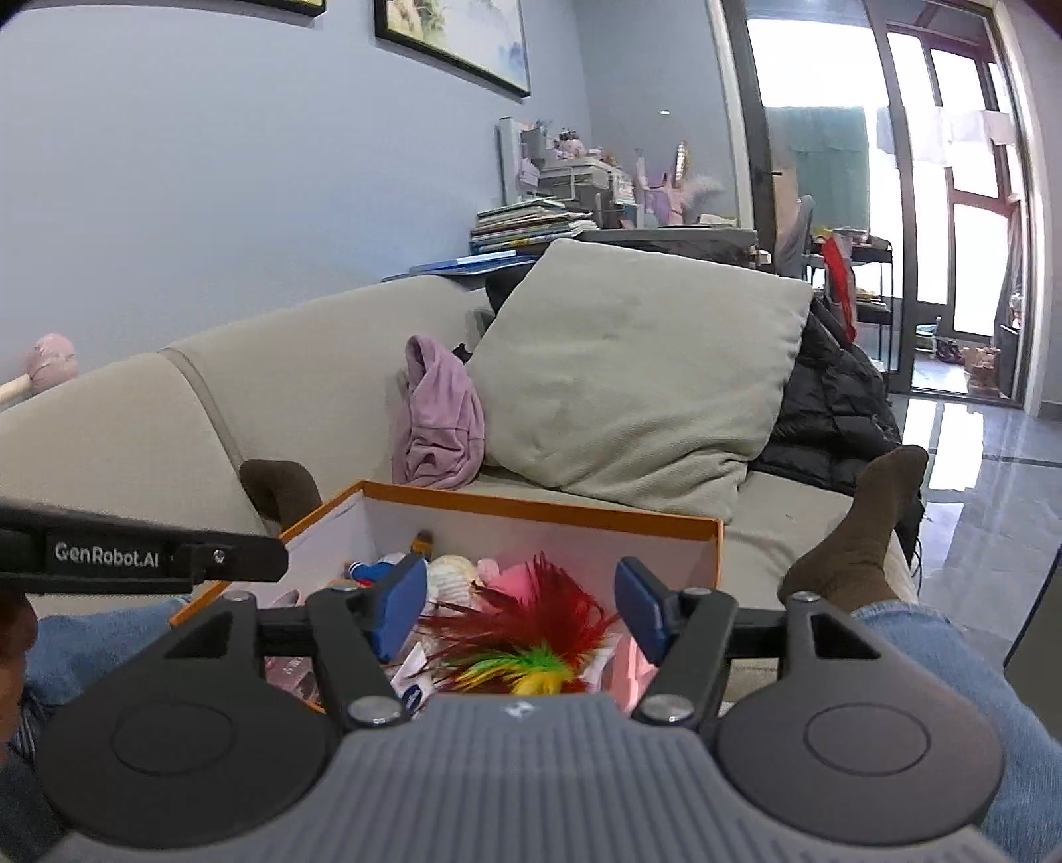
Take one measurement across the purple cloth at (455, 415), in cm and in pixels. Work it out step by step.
Physical size ≈ 10.1 cm
Edges: (406, 410), (483, 418)
Size in the image = sqrt((483 - 406)^2 + (418 - 410)^2) = 77 px
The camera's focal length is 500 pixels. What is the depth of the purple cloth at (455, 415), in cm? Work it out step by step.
Distance = focal length * physical size / size in the image = 500 * 10.1 / 77 = 65.6 cm
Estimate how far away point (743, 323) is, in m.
0.585
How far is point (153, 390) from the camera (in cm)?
42.1
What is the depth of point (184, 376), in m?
0.459
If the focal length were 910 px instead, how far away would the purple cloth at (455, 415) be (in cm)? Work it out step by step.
Distance = focal length * physical size / size in the image = 910 * 10.1 / 77 = 119.4 cm
